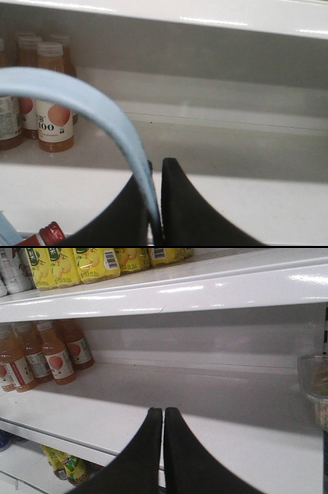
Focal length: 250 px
Please tell me the depth of the point at <199, 209> as seen from the camera. Give it in inches. Number only.
3.0
Distance between the coke located at <50, 234> and the point at <223, 194> please
Give it in inches. Number only.
10.8
Compare the depth of the coke located at <50, 234> and the basket located at <77, 94>. Which is farther?
coke
What's the straight distance from the basket located at <77, 94> over to the point at <190, 46> in inches? Number only.
20.5
The point at <190, 46> — depth in inches? Number only.
22.6
If I drew a straight line from the point at <92, 226> to the point at <79, 165>, how long would it be in inches? Number only.
15.4
Calculate the distance from the point at <284, 66> to the point at <199, 209>. Give it in inches. Number only.
24.0
how far away is the point at <92, 226> from the camera in this shot
Give it in inches. Number only.
2.6
